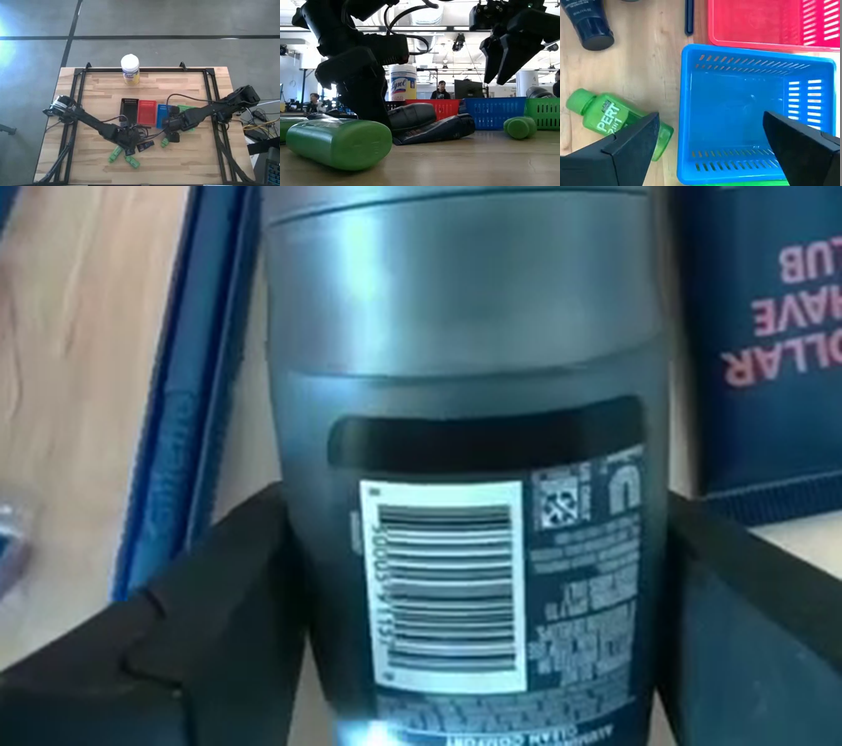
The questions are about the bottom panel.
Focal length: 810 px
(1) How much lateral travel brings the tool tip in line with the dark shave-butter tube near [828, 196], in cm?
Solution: Right: 4.5 cm
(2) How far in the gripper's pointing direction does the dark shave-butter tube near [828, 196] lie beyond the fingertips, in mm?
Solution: 7 mm
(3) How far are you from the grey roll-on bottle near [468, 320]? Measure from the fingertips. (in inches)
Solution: 1.8 in
